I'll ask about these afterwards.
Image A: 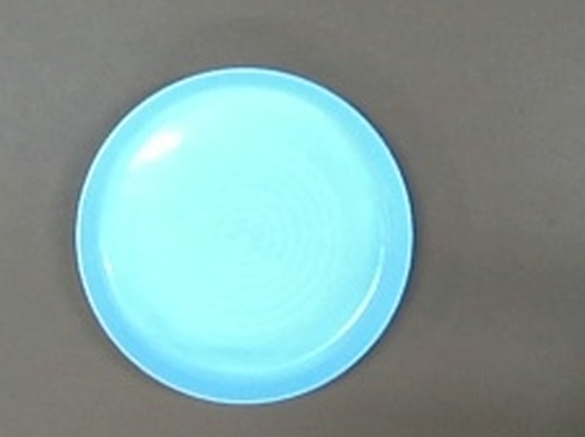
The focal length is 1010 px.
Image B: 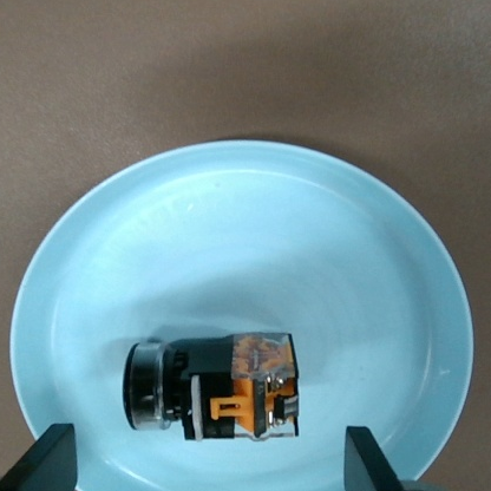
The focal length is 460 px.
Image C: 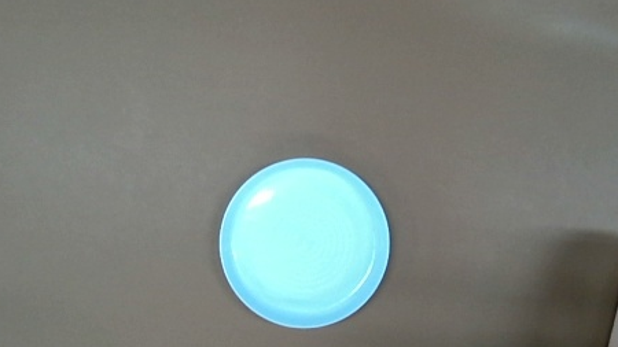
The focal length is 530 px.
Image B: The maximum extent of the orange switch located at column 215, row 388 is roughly 66 mm.
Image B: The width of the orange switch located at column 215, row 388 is 40 mm.
